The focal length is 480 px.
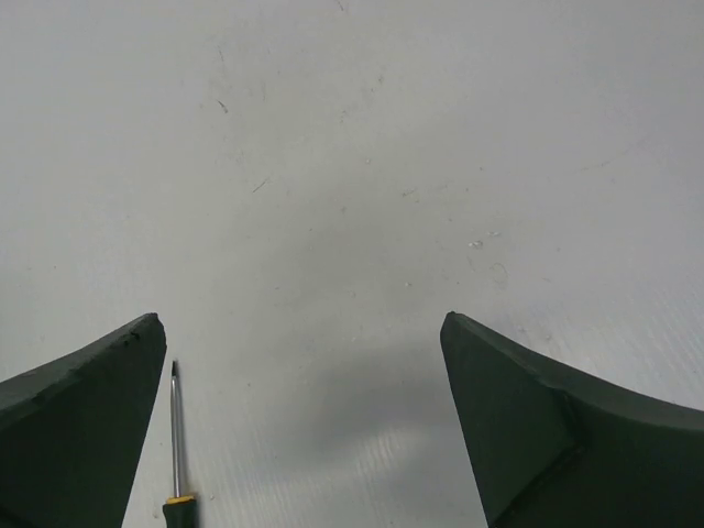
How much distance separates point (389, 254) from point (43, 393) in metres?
0.200

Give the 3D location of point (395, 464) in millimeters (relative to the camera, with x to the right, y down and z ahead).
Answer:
(21, 97, 231)

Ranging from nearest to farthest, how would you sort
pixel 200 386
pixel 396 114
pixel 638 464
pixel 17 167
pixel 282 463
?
pixel 638 464
pixel 282 463
pixel 200 386
pixel 396 114
pixel 17 167

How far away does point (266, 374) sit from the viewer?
0.846 feet

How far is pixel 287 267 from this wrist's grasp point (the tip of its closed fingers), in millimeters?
129

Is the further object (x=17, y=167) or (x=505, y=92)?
(x=17, y=167)

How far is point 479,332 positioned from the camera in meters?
0.126

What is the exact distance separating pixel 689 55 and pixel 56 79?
1.402ft

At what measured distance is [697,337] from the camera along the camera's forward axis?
22.1 centimetres

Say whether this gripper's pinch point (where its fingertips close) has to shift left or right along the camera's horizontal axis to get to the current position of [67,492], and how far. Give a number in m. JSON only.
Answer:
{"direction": "left", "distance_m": 0.039}

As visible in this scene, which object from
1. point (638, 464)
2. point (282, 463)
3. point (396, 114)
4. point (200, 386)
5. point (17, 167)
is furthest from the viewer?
point (17, 167)

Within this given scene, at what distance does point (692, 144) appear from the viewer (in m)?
0.246

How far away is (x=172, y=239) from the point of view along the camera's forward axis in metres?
0.298

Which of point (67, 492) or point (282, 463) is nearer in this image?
point (67, 492)

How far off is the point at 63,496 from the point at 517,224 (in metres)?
0.228

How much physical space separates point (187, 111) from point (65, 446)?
286 millimetres

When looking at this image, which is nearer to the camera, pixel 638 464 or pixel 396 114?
pixel 638 464

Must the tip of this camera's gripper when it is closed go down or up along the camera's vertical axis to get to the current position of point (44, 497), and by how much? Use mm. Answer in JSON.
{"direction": "down", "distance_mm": 22}

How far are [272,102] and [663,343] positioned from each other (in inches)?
10.00

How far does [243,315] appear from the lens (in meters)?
0.272

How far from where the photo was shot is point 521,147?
0.869 feet

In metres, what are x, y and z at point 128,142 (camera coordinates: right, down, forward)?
(-0.162, -0.088, 0.329)

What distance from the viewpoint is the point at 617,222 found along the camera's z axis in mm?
243

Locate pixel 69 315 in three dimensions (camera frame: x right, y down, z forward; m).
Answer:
(-0.189, 0.034, 0.300)

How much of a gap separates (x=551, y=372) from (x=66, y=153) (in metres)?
0.367

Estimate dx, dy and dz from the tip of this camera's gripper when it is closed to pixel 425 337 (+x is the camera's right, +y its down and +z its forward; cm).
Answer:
(5.2, 1.8, 9.7)

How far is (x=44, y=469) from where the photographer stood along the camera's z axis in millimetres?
77
